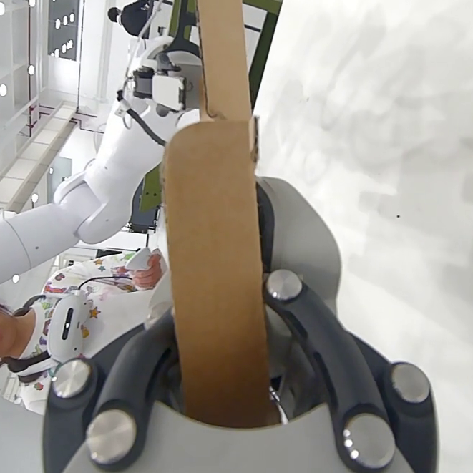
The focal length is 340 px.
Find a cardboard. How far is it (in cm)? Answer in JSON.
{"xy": [209, 162], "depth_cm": 8.1}
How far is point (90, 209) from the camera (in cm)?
53.6
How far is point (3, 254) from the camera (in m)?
0.49
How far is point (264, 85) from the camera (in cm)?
61.3
